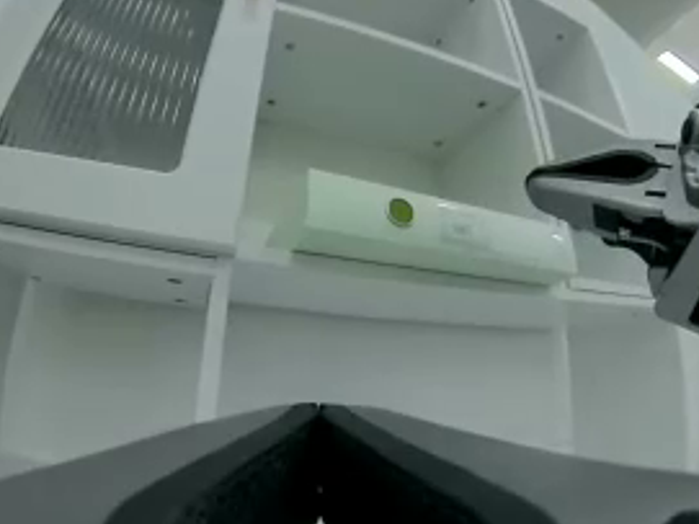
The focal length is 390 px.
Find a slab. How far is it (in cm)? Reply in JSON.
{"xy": [424, 236], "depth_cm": 34.3}
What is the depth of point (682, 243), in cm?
17.1
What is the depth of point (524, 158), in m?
0.52
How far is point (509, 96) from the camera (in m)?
0.56
